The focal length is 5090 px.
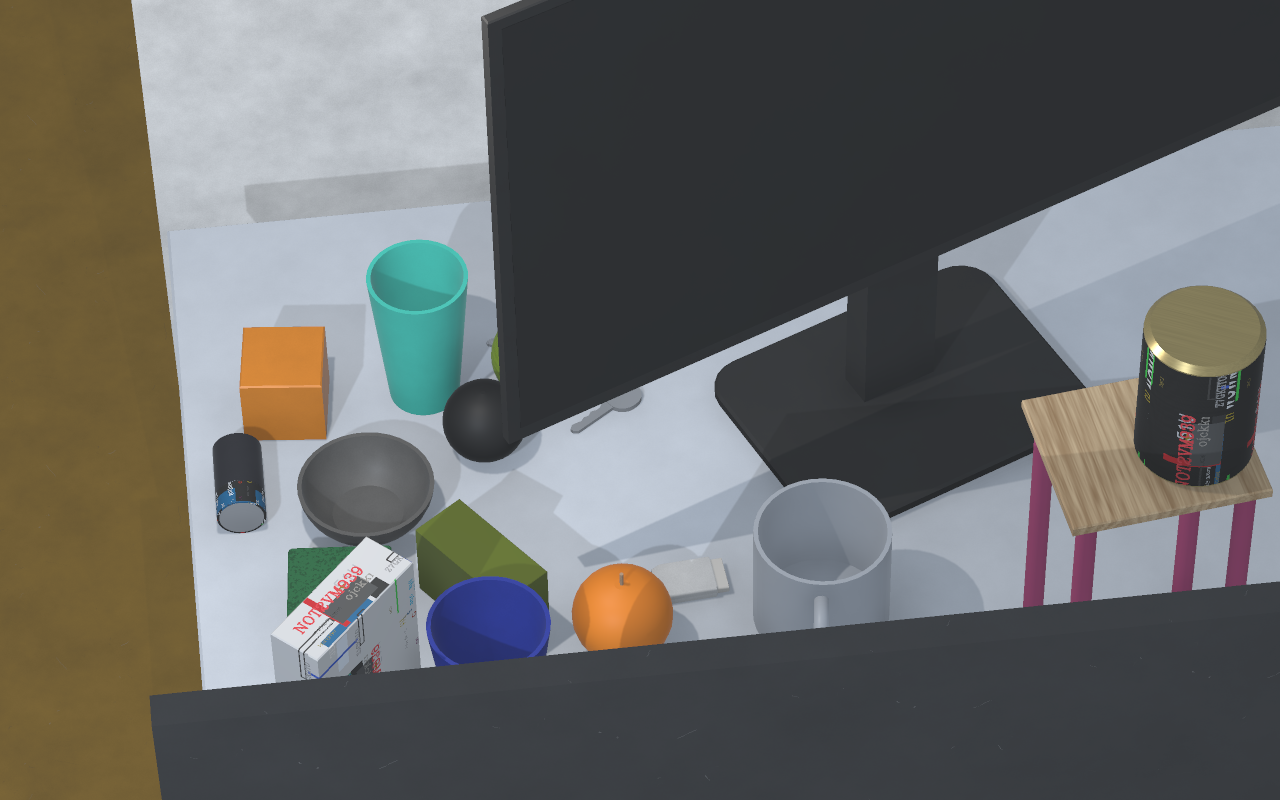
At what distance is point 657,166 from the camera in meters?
3.154

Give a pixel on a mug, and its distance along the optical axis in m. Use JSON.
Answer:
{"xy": [821, 557], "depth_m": 3.370}

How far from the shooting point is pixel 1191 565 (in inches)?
130.53

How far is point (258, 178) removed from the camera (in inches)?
148.67

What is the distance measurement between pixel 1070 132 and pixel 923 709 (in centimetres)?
79.8

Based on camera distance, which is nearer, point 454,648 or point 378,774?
point 378,774

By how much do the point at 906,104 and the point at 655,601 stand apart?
0.359 meters

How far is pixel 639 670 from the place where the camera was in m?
2.596

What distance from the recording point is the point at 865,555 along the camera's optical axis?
10.987 ft

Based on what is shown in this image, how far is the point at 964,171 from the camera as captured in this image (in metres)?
3.321

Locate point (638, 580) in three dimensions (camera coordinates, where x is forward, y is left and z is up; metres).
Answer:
(3.290, 0.001, -0.117)

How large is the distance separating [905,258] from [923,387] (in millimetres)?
141

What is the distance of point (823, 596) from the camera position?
326.3 centimetres

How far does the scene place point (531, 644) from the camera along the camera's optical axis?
3266 mm

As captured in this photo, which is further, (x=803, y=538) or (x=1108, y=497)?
(x=803, y=538)

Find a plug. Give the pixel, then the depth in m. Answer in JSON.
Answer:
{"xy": [693, 578], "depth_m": 3.355}

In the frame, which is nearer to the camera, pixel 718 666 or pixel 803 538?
pixel 718 666

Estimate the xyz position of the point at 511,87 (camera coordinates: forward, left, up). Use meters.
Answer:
(3.033, 0.076, 0.186)

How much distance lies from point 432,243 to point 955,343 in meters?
0.369
